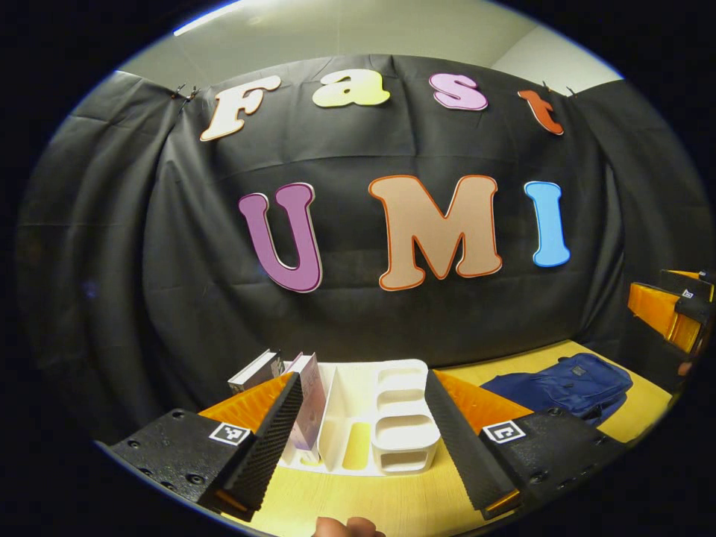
lens-to-spot at pixel (465, 419) distance - 7.6 centimeters.
the spot at pixel (245, 349) camera distance - 67.2 centimeters.
the spot at pixel (297, 354) to the spot at pixel (446, 245) depth separation - 13.4 centimeters.
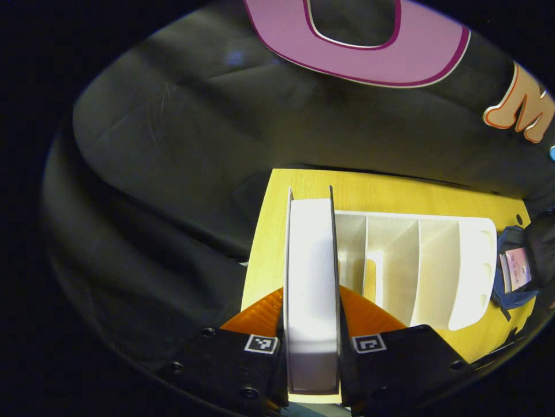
lens-to-spot at pixel (463, 274) distance - 15.4 centimeters.
the spot at pixel (459, 175) camera distance - 30.9 centimeters.
the spot at pixel (166, 230) to the spot at pixel (427, 218) depth separation - 24.8 centimeters.
